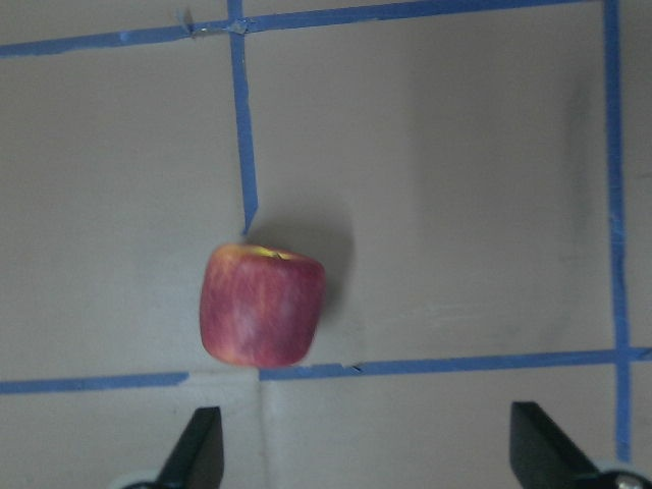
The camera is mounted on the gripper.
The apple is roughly 2.9 inches across.
